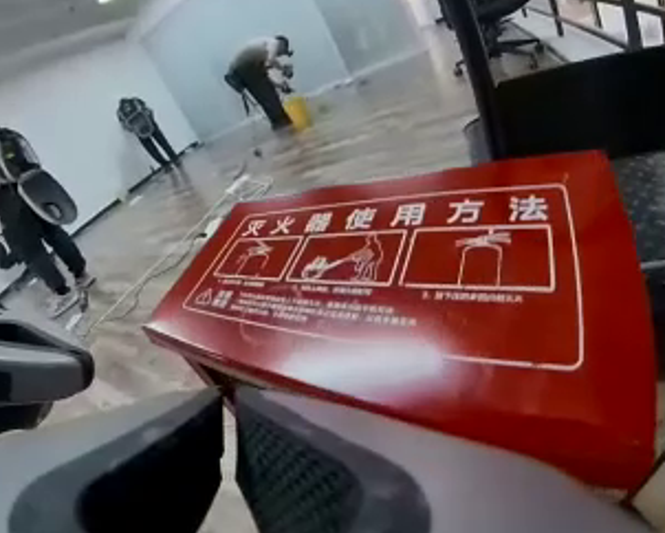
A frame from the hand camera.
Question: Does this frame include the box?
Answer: yep

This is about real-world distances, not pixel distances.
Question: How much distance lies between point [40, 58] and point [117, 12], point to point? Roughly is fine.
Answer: approximately 155 cm

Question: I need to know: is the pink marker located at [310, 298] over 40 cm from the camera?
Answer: no pink marker visible

